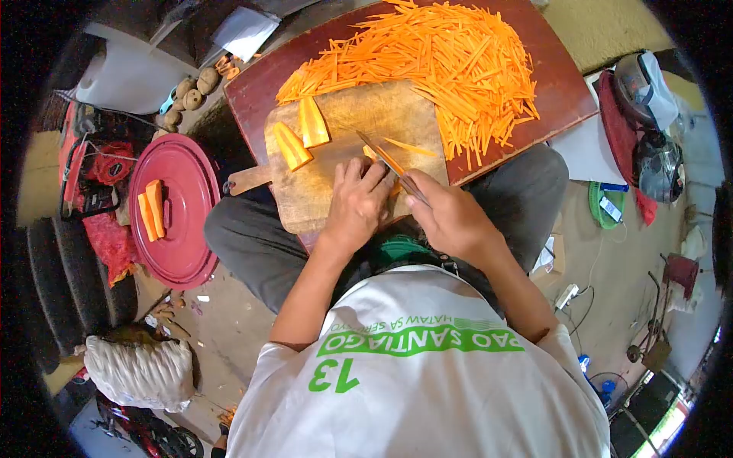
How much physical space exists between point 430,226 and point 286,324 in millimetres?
273

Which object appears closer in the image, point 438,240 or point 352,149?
point 438,240

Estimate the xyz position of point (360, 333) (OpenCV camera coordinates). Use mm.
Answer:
(-17, 112, 265)

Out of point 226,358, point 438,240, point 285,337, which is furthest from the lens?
point 226,358

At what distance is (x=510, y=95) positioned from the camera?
0.297 m

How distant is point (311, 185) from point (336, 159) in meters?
0.059

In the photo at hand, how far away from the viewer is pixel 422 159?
1.180 ft

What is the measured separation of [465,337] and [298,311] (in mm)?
253

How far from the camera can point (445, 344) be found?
22.1cm

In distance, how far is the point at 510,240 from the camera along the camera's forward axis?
0.384 m

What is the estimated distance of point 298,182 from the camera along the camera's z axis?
0.369m

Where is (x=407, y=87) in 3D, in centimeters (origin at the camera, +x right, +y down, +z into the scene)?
(5.4, -25.6, 32.9)

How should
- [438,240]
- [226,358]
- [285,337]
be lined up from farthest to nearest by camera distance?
[226,358], [285,337], [438,240]

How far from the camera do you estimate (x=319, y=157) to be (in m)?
0.363

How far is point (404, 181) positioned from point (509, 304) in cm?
22.1

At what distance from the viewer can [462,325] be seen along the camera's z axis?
0.808 feet

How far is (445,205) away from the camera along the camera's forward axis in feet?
0.859

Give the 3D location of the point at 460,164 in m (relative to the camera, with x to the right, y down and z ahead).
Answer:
(0.154, -0.137, 0.387)

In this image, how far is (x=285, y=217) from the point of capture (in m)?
0.381

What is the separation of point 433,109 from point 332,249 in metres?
0.282

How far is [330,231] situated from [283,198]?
11.5 cm

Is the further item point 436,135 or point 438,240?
point 436,135
